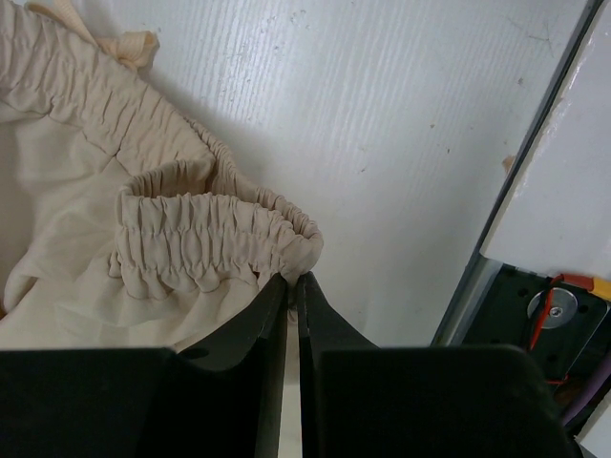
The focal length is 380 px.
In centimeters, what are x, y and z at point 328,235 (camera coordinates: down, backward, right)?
(0.2, -23.9, 1.4)

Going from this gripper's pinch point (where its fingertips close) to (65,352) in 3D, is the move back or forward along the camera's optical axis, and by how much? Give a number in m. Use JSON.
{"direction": "back", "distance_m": 0.115}

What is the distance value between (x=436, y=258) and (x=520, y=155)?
77 millimetres

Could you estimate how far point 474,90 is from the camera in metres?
0.205

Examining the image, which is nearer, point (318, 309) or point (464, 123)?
point (318, 309)

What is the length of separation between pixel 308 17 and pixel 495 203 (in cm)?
15.0

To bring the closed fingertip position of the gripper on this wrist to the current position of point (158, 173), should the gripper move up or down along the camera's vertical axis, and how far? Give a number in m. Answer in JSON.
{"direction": "up", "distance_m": 0.045}

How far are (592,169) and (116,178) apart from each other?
267 millimetres

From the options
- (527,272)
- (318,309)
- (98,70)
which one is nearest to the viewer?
(318,309)

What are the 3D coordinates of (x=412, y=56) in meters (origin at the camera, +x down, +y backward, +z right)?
(-0.094, -0.201, 0.056)

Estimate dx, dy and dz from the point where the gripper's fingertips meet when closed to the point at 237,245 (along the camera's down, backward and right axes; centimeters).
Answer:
(-1.4, 0.0, -2.3)

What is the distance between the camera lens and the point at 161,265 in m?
0.154

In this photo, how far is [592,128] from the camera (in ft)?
0.666

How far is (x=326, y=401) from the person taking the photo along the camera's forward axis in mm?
31

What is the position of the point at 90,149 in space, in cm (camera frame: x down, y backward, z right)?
(-4.5, -20.5, -11.9)

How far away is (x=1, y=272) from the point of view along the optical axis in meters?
0.223

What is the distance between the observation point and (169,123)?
0.635 ft

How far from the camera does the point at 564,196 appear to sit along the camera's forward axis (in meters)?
0.218

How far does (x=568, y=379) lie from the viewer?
10.43 inches

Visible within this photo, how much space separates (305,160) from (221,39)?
0.080 metres

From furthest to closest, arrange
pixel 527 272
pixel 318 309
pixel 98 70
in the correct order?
pixel 527 272, pixel 98 70, pixel 318 309

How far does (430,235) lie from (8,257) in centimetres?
25.5

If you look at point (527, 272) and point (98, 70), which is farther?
point (527, 272)

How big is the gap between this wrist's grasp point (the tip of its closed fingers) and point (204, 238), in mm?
40

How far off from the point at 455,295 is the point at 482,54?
14.7 cm

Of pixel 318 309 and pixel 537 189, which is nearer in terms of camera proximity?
pixel 318 309

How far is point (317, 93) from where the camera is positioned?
0.689ft
